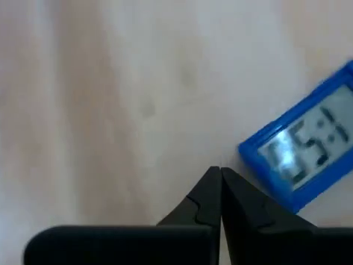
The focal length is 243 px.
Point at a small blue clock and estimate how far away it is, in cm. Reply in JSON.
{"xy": [328, 133], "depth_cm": 10.4}
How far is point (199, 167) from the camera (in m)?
0.114
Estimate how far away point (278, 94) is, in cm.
11.4
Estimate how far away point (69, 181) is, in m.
0.125
